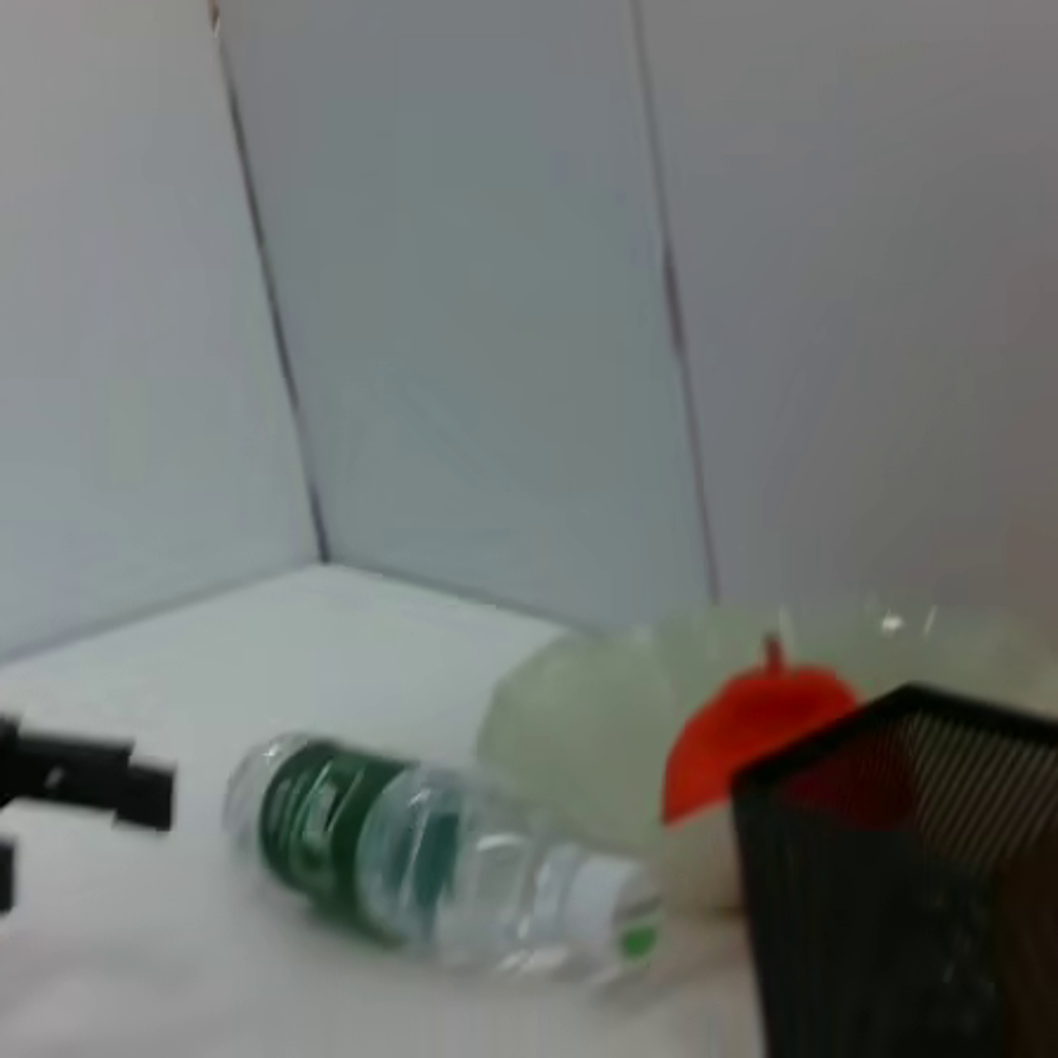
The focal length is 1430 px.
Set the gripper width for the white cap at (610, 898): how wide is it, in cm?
2.8 centimeters
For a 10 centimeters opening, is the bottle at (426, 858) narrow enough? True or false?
True
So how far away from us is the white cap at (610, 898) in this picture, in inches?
Looks like 17.2 inches.
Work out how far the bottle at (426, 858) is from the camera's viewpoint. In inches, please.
18.9 inches from the camera.
